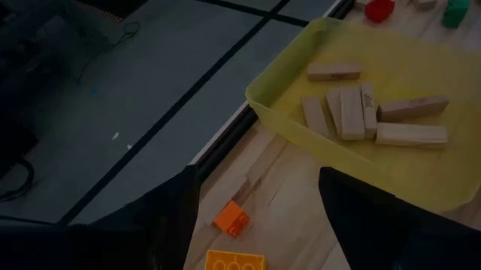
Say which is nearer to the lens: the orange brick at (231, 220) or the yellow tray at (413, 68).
The orange brick.
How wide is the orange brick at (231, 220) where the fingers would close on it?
Roughly 34 mm.
